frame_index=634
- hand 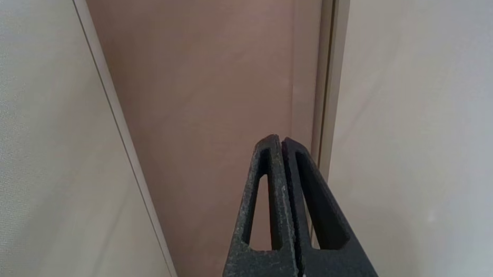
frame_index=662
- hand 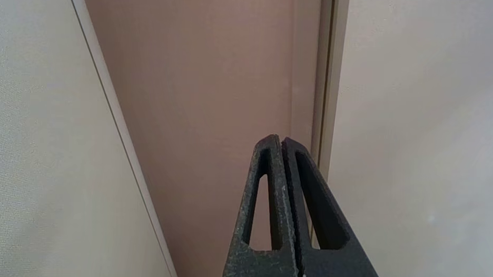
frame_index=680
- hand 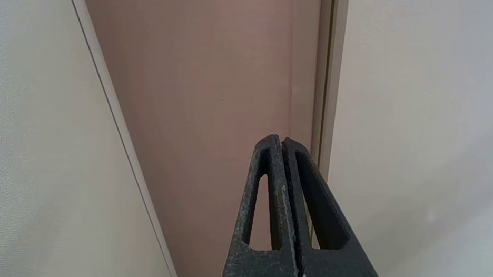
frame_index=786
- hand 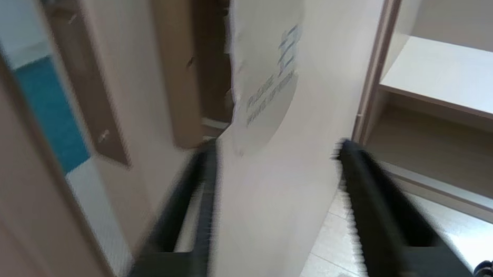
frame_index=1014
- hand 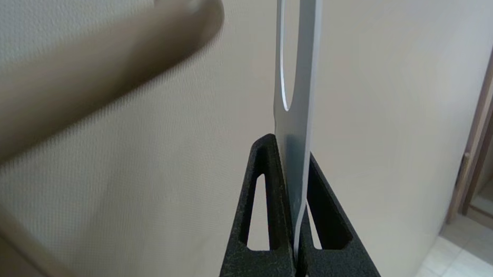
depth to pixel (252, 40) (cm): 29.5
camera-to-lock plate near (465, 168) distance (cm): 100.0
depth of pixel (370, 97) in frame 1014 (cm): 47.6
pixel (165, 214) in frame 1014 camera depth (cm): 29.2
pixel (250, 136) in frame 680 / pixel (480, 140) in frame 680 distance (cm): 35.7
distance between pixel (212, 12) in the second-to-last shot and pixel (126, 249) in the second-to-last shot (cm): 20.6
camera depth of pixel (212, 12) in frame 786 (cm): 18.5
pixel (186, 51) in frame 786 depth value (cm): 18.1
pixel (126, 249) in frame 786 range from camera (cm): 28.4
